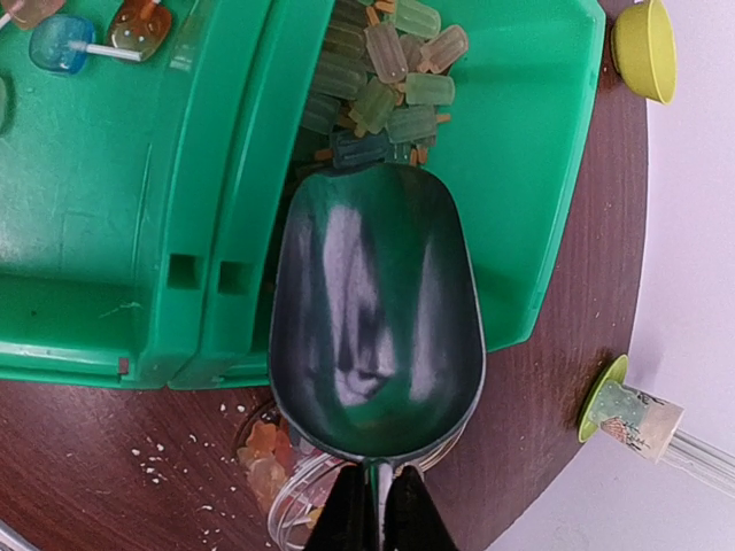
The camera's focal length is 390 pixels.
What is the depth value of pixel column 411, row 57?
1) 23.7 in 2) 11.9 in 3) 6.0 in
3
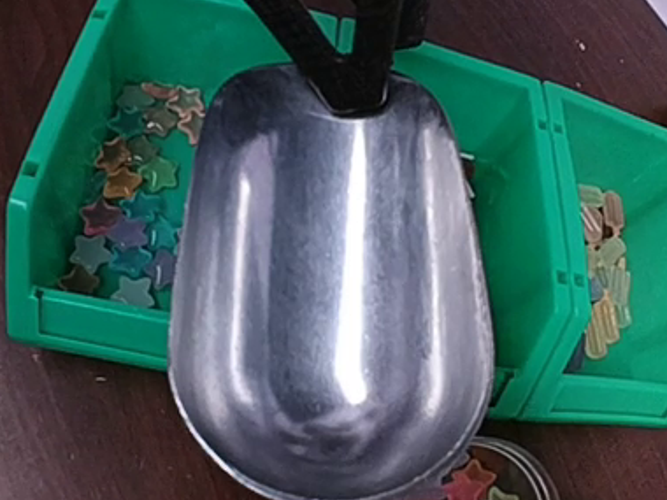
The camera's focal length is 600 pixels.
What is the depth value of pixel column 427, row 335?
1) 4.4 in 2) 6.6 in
1
